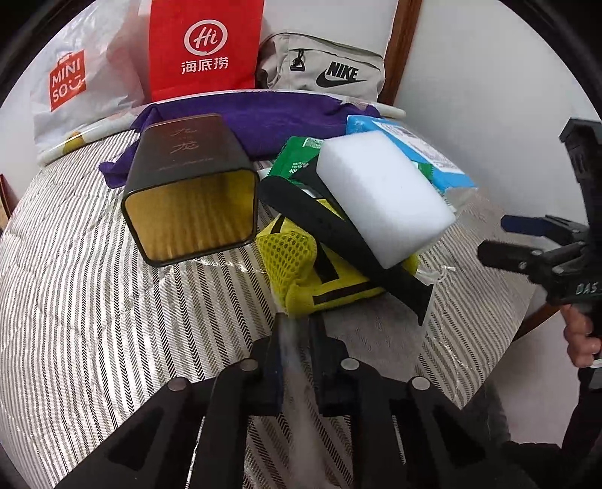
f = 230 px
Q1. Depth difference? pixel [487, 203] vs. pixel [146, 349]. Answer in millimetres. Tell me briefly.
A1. How much farther pixel [487, 203] is than pixel [146, 349] from the camera: 223 millimeters.

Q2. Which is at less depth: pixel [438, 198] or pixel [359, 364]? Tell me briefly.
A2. The nearer to the camera, of pixel [438, 198] and pixel [359, 364], is pixel [359, 364].

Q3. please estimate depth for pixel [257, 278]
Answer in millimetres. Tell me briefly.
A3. From the lens, pixel [257, 278] is about 155 millimeters away.

